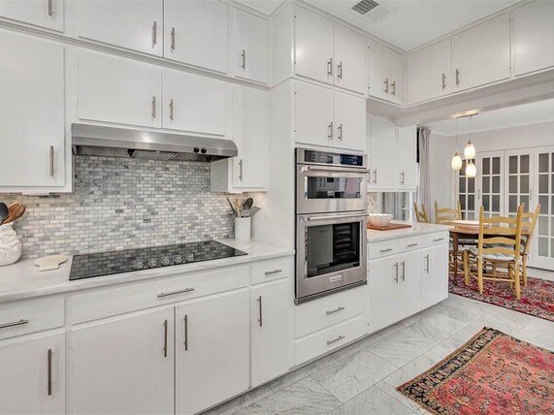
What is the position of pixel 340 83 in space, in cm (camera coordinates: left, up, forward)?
(-53, 106, 242)

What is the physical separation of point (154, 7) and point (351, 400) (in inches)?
116

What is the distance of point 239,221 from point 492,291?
3.95 metres

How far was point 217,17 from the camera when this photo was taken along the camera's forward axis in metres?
2.05

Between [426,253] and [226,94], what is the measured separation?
2.70 m

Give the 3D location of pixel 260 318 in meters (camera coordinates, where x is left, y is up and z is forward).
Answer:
(0.12, -0.76, 1.92)

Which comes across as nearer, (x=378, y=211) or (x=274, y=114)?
(x=274, y=114)

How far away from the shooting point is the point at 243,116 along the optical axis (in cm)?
222

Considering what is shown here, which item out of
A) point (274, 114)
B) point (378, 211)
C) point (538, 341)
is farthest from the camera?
point (378, 211)

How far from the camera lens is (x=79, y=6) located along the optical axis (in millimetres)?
1576

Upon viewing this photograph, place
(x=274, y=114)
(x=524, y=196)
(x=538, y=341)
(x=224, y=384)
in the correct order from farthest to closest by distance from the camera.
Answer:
(x=524, y=196)
(x=538, y=341)
(x=274, y=114)
(x=224, y=384)

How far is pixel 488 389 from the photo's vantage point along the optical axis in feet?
6.88

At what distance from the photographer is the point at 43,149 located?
5.01 ft

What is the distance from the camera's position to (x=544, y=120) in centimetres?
524

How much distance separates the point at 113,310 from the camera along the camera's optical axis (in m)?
1.41

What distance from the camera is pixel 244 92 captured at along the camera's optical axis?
223cm

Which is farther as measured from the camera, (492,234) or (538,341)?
(492,234)

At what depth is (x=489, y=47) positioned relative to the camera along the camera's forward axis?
8.37 ft

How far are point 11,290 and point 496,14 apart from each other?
387 cm

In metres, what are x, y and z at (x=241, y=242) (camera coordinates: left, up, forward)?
(0.31, -0.30, 2.37)

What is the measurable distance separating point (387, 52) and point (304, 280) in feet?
8.00

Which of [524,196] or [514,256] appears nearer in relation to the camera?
[514,256]

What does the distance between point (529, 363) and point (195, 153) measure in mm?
3181
